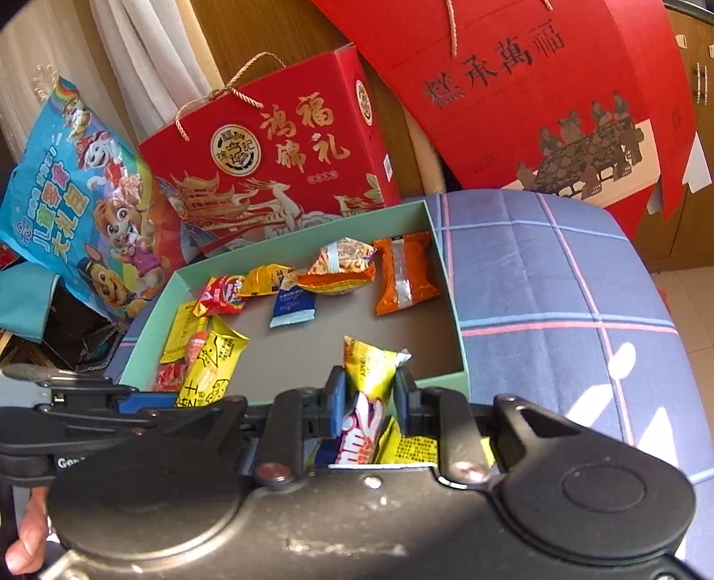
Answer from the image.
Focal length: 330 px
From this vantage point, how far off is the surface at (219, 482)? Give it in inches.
1.9 in or so.
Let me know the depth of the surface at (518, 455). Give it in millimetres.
63 mm or so.
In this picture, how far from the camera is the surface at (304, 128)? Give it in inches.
Close to 13.1 in.
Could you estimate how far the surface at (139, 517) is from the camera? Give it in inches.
Its depth is about 1.4 in.
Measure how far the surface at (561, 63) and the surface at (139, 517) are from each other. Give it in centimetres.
53.9 cm
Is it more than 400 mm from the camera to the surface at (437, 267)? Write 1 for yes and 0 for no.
0
